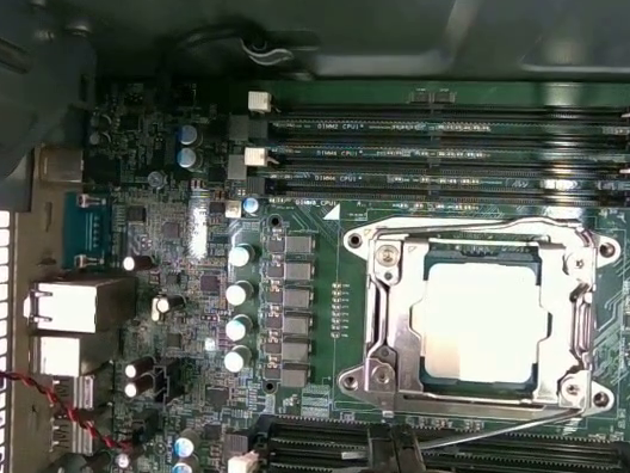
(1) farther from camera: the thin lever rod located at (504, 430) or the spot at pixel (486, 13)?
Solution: the thin lever rod located at (504, 430)
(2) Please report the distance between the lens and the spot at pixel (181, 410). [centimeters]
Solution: 19.5 cm.
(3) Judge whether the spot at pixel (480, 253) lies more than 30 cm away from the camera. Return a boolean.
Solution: false
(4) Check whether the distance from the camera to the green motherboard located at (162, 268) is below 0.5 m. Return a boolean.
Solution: true
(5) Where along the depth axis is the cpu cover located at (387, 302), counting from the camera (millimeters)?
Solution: 178 mm.
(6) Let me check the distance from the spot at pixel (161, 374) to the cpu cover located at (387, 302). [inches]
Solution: Around 3.5 in.
